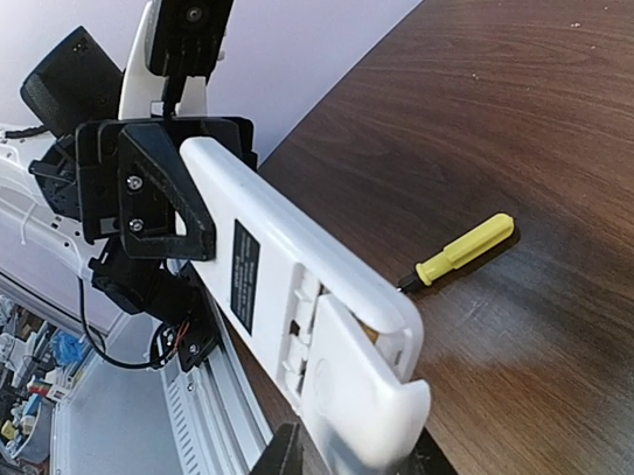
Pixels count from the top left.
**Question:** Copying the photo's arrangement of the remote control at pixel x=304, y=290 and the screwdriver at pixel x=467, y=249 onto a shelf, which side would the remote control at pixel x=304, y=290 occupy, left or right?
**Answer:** Left

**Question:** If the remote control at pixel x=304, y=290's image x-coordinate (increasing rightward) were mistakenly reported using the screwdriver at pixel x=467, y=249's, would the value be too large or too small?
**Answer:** Too large

